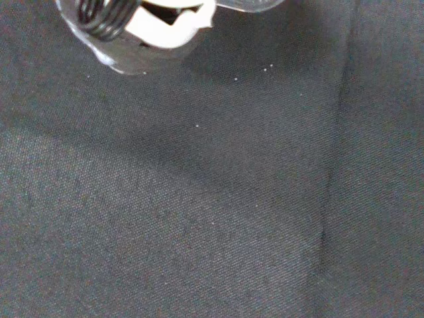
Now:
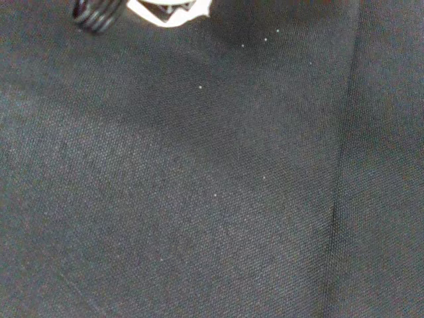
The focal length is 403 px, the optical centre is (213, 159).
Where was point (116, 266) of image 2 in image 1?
[125, 290]
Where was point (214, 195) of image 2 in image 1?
[212, 223]
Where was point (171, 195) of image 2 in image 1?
[173, 225]
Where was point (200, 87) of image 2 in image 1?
[197, 123]
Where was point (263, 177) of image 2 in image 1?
[256, 205]
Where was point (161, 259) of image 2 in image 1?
[165, 282]
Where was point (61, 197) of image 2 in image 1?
[77, 230]
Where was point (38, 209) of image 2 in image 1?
[57, 241]
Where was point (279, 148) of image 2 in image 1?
[271, 177]
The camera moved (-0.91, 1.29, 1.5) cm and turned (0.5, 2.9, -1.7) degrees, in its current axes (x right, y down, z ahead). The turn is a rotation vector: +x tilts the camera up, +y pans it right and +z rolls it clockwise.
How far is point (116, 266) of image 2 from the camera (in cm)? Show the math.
Match in image 1: (125, 290)
Lens distortion: small
Without the rotation = (125, 290) rotated by (-0.5, -2.9, 1.7) degrees = (99, 293)
Shift in y = 293 − 266 = 27 px
Pixels from centre = 293 − 159 = 134 px
Depth = (focal length × move down − pixels from centre × move ahead) / shift = (403 × 1.29 − 134 × 1.5) / 27 = (519.87 − 201) / 27 = 318.87 / 27 = 11.8 cm
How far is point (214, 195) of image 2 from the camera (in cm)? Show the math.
Match in image 1: (212, 223)
Lens distortion: small
Without the rotation = (212, 223) rotated by (-0.5, -2.9, 1.7) degrees = (190, 226)
Shift in y = 226 − 195 = 31 px
Pixels from centre = 226 − 159 = 67 px
Depth = (focal length × move down − pixels from centre × move ahead) / shift = (403 × 1.29 − 67 × 1.5) / 31 = (519.87 − 100.5) / 31 = 419.37 / 31 = 13.5 cm
